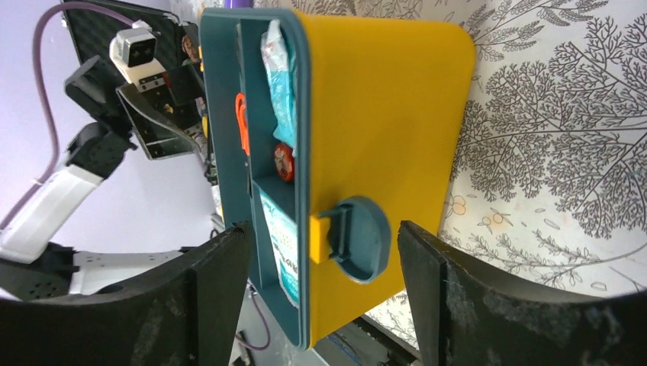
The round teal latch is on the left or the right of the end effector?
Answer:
right
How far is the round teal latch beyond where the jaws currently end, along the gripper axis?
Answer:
about 0.012 m
